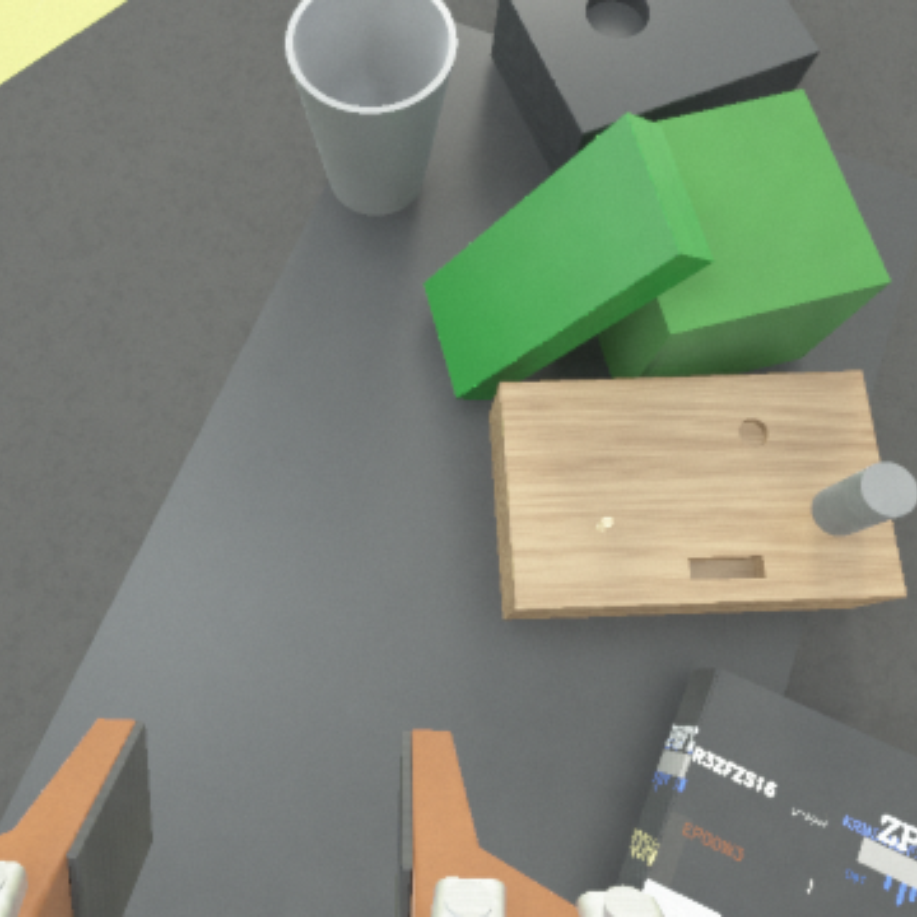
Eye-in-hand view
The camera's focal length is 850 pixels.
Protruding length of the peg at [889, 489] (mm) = 39
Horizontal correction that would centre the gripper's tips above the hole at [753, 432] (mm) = 205
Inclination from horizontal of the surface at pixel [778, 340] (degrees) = 90
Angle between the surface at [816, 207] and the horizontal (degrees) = 0
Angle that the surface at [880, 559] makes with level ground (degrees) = 0
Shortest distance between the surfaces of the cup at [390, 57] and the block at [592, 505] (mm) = 114
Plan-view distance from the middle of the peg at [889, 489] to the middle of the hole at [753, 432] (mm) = 45
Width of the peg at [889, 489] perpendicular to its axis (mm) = 21
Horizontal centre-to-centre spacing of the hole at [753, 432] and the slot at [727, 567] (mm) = 60
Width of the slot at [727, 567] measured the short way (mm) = 9
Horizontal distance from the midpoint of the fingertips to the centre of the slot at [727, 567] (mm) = 162
